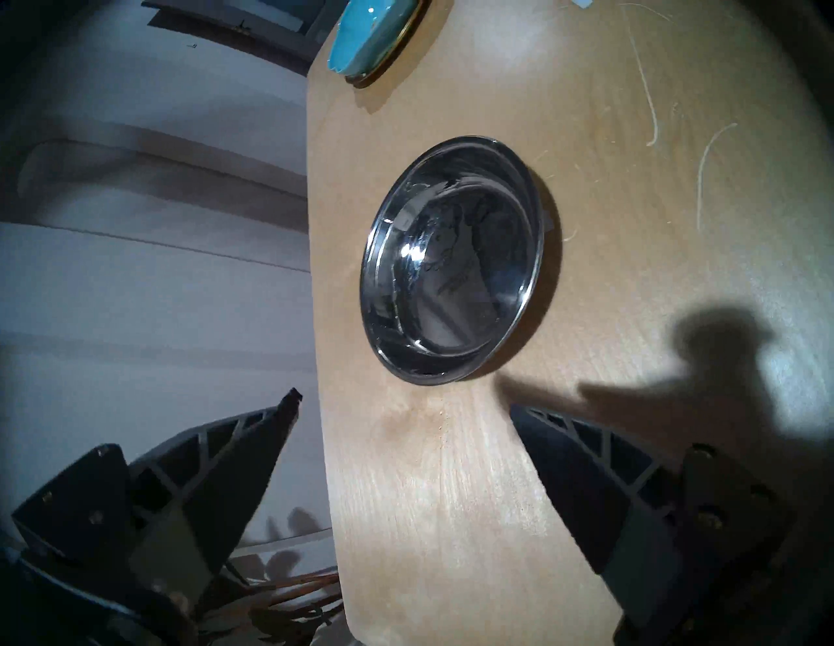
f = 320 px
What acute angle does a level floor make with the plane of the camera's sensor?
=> 49 deg
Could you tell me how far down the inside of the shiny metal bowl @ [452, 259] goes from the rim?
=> 1.5 inches
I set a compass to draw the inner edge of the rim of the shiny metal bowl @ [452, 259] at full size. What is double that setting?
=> 7.2 inches
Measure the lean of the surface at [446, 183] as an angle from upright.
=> 36 deg
